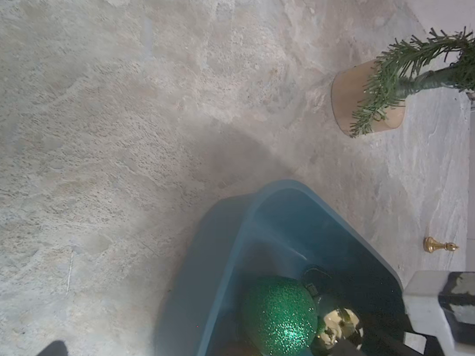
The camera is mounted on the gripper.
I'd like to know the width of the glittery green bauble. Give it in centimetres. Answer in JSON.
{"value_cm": 5.4}
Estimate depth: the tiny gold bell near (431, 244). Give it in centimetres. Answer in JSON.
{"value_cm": 48.8}
